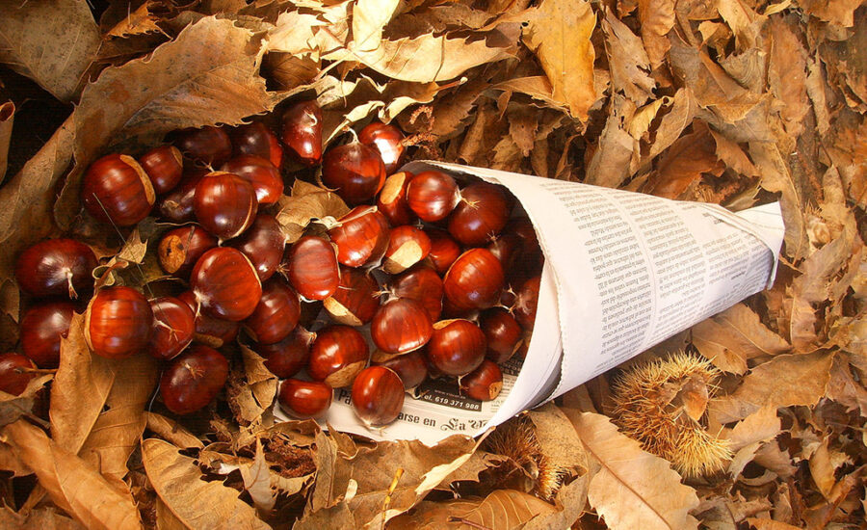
**How wide must the gripper open to fit around the rolled newspaper near x=598, y=292?**
about 3.5 in

**What's the distance to the glossy brown chestnut near x=56, y=269 from the camera position?**
about 10.7 in

**how long is the thing, the glossy brown chestnut near x=56, y=269**
about 1.2 in

